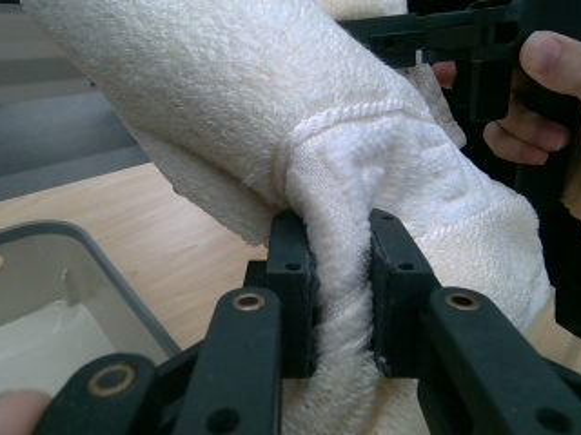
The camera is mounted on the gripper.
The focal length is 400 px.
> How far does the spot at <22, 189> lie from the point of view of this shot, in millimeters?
Close to 1380 millimeters.
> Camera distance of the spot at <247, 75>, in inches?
Looks like 4.3 inches.
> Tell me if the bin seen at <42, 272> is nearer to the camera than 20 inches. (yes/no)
yes
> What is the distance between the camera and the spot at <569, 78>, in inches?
6.2 inches from the camera.
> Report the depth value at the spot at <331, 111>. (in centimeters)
I'd say 9.7 centimeters.
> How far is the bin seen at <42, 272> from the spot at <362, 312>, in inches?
I'd say 13.0 inches.
